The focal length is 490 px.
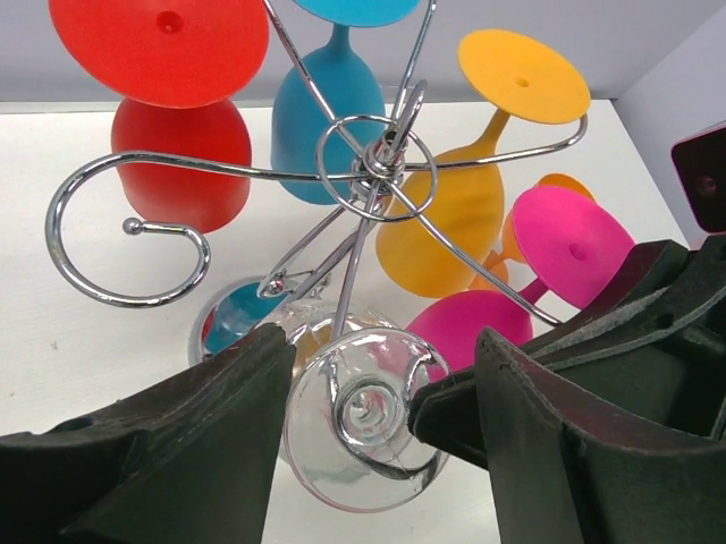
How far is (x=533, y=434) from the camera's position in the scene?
0.260 ft

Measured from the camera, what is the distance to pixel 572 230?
229 mm

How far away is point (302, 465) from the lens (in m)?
0.15

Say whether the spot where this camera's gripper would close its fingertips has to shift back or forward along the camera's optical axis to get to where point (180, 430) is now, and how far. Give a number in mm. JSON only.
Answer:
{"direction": "back", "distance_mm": 71}

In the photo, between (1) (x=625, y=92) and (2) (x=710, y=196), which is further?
(1) (x=625, y=92)

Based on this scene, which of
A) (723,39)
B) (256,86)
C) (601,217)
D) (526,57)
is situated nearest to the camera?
(601,217)

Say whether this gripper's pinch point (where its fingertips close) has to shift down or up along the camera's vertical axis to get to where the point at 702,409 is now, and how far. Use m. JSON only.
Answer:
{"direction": "down", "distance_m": 0.022}

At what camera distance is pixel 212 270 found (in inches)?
20.32

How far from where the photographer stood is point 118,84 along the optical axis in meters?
0.17

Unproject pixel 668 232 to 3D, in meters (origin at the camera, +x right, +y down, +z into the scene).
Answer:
(0.515, -0.066, 0.790)

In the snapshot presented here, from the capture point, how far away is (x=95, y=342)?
1.495 ft

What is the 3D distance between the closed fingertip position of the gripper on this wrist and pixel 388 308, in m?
0.42

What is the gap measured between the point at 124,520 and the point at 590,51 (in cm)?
88.2

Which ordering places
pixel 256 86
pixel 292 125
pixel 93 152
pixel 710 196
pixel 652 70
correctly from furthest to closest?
pixel 652 70, pixel 256 86, pixel 93 152, pixel 292 125, pixel 710 196

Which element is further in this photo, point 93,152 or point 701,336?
point 93,152

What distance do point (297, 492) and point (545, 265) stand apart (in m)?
0.35

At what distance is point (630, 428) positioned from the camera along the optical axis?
7.0cm

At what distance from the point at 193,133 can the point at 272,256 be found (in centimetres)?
30.3

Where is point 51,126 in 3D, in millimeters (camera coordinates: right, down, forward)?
(-317, -149, 523)

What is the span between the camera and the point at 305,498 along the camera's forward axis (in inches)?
18.05

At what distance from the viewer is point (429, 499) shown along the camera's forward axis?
49.3 centimetres

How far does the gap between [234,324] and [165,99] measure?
0.33 m

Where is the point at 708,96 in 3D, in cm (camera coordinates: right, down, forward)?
(56.8, -28.8, 76.7)

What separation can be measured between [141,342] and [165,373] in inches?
1.42

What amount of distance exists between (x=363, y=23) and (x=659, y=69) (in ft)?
2.78

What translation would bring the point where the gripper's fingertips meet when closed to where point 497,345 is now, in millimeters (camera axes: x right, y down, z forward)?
(28, 0, -29)

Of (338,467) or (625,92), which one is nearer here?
(338,467)
